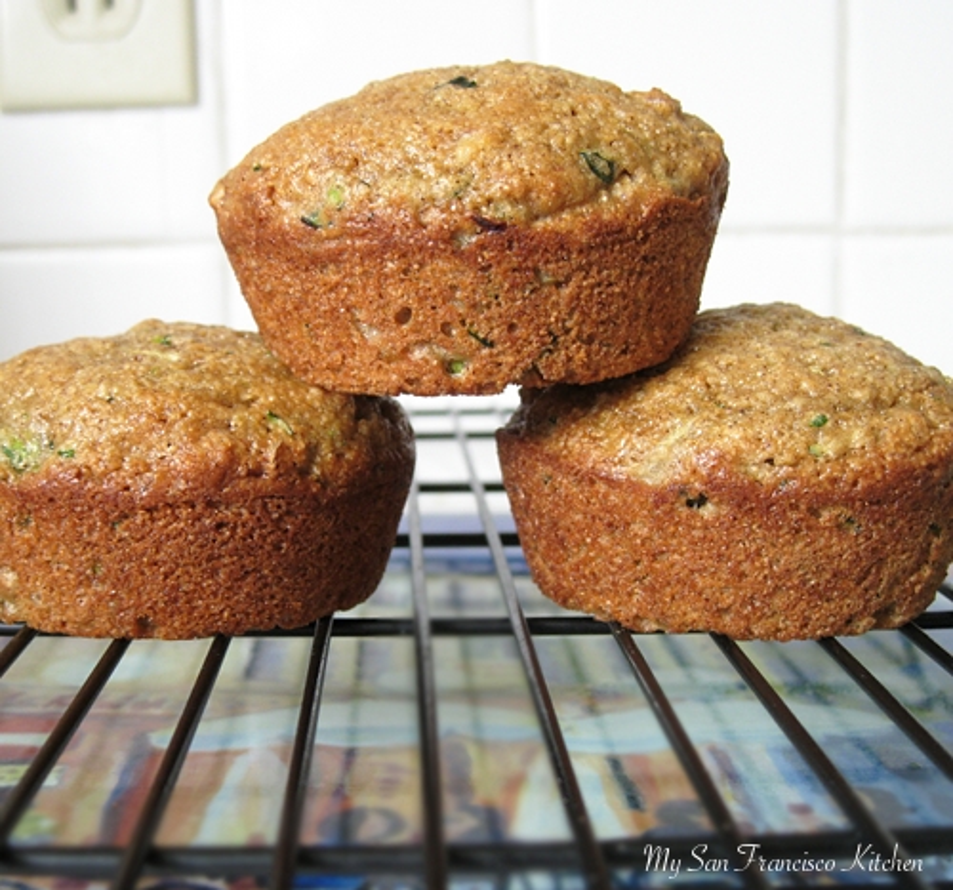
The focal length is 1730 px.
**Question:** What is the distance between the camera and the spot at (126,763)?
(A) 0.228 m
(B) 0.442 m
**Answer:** A

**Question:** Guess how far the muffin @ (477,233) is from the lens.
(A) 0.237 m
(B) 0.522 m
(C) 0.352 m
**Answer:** A

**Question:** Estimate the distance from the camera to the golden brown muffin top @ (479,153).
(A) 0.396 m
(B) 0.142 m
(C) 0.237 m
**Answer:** C

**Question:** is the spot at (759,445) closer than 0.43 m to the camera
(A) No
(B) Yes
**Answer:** B

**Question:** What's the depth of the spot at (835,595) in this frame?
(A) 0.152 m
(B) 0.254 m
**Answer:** B

